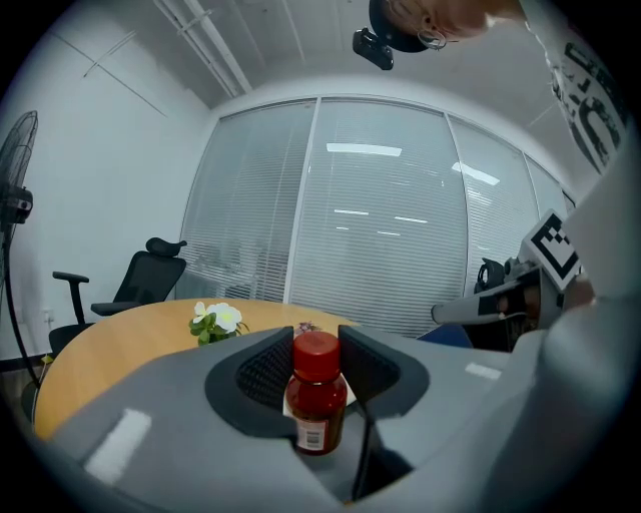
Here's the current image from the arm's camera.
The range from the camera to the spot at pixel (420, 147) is 32.8 in.
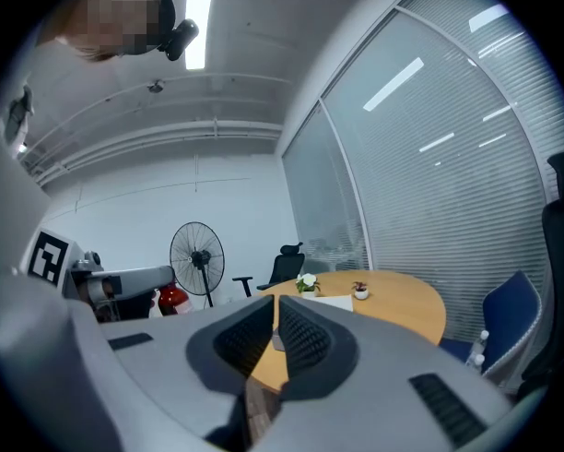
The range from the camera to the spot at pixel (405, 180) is 25.7 in.
